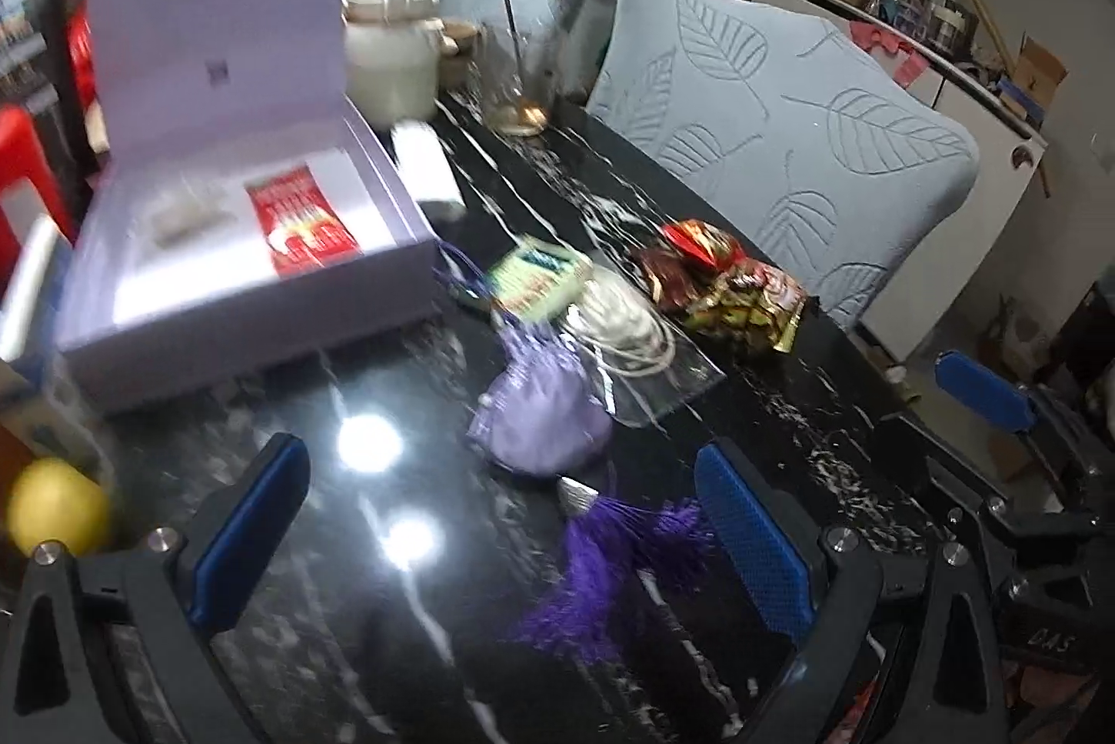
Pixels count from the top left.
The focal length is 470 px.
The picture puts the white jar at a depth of 35.1 centimeters.
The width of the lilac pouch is 6.1 centimeters.
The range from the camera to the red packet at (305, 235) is 30.1 centimeters.
